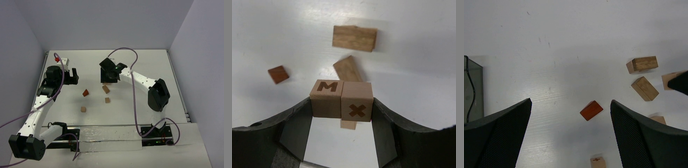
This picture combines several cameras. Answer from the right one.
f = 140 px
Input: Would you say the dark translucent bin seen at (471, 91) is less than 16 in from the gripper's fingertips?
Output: Yes.
